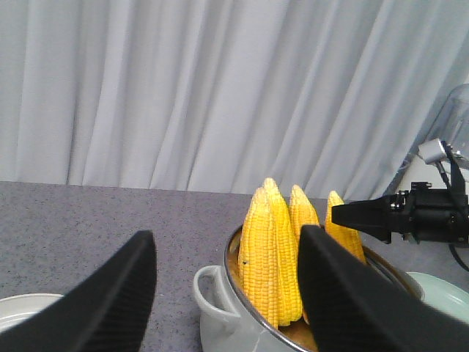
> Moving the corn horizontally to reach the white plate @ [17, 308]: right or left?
Left
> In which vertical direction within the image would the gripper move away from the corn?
Up
